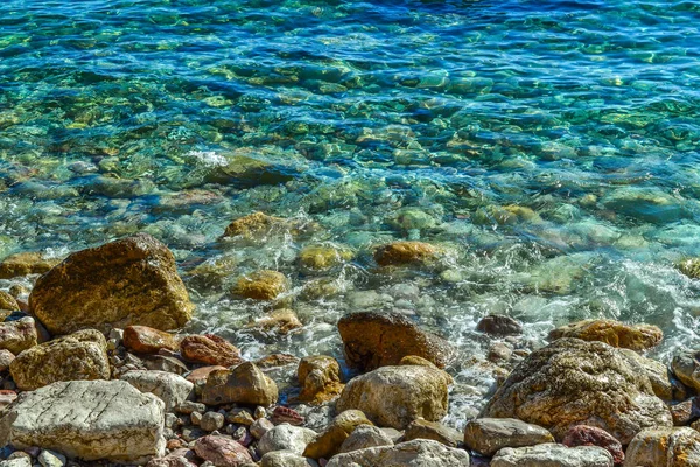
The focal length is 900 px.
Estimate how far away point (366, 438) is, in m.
6.199
